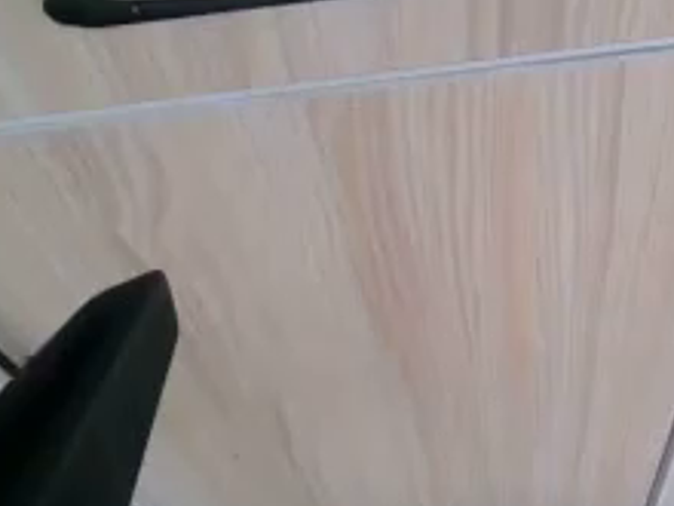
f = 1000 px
I want to know how far the surface at (344, 118) is from the camera.
(1) 31.9 inches
(2) 117.5 inches
(3) 61.2 inches
(4) 16.6 inches
Answer: 4
I want to know how far the surface at (197, 338) is from the camera.
(1) 22.7 inches
(2) 12.7 inches
Answer: 1
I want to know how far the surface at (292, 412) is from the camera.
(1) 26.5 inches
(2) 152.7 inches
(3) 85.2 inches
(4) 47.5 inches
Answer: 1
I want to know how far the surface at (568, 213) is from the camera.
(1) 37.6 inches
(2) 9.9 inches
(3) 19.3 inches
(4) 73.5 inches
Answer: 3
I want to know how far the surface at (433, 302) is from the camera.
(1) 33.4 inches
(2) 21.8 inches
Answer: 2
I want to know how far the surface at (347, 351) is from the camera.
(1) 10.5 inches
(2) 23.7 inches
(3) 15.8 inches
Answer: 2
